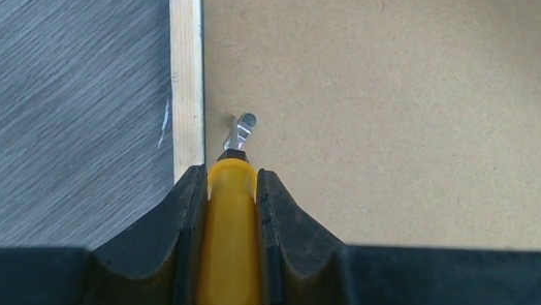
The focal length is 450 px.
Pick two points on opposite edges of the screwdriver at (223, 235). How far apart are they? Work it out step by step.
Actual size ~ 1.1 cm
Edges: (203, 235), (257, 235)
Size in pixels = 257 - 203 = 54 px
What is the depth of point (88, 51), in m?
0.227
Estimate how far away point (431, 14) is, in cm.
22.2
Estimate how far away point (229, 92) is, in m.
0.224
